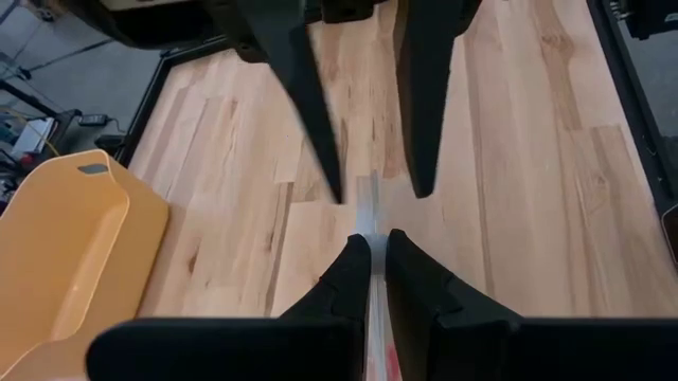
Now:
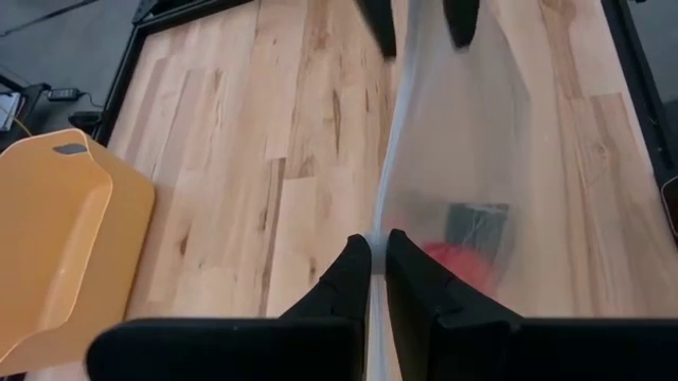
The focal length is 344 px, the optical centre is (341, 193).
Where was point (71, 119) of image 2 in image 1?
[97, 142]
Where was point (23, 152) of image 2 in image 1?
[51, 171]
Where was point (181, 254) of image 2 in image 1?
[190, 272]
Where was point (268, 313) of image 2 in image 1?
hidden
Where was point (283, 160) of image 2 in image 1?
[291, 184]
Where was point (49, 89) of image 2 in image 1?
[80, 115]
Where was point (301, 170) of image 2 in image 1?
[308, 194]
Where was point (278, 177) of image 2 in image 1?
[285, 200]
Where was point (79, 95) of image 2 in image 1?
[107, 121]
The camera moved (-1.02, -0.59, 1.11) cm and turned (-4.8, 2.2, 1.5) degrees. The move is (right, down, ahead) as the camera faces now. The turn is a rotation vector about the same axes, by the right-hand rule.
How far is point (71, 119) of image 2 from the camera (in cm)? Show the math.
Same point in image 1: (97, 142)
Lens distortion: small
With the camera's turn undone = (97, 142) rotated by (4.8, -2.2, -1.5) degrees = (71, 117)
Shift in y = 117 - 119 = -2 px, too small to triangulate
Estimated depth: about 59.8 cm
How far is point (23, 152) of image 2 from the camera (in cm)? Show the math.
Same point in image 1: (51, 171)
Lens distortion: small
With the camera's turn undone = (51, 171) rotated by (4.8, -2.2, -1.5) degrees = (24, 149)
Shift in y = 149 - 152 = -3 px, too small to triangulate
Estimated depth: about 45.7 cm
